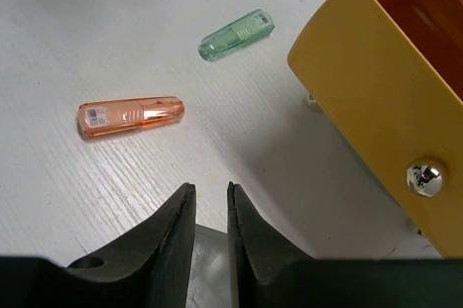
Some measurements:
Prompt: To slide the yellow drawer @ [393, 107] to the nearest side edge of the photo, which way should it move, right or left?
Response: Right

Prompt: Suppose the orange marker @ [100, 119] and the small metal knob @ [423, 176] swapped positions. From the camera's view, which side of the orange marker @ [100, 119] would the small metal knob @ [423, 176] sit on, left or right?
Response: Left

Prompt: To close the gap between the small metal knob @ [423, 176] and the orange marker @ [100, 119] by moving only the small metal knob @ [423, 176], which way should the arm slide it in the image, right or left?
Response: Left

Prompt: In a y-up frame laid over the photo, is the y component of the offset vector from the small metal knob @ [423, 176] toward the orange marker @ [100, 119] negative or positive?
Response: Positive

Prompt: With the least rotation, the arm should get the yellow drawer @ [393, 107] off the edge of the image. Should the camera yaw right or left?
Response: Left

